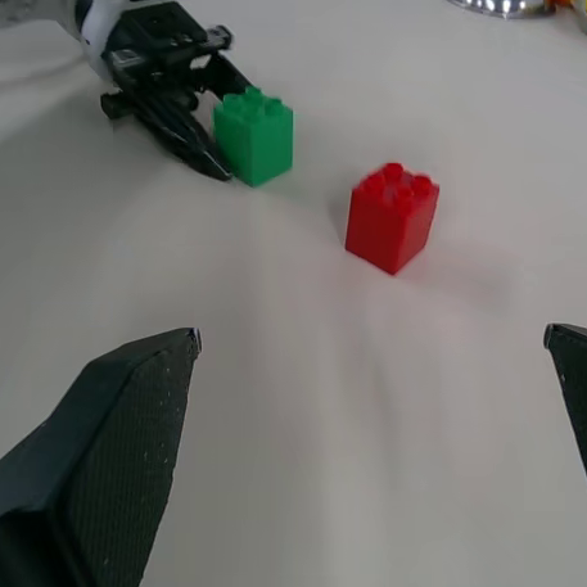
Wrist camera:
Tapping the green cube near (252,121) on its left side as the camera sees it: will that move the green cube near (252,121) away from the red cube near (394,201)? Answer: No
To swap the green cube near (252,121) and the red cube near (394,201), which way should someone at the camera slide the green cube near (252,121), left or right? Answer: Right
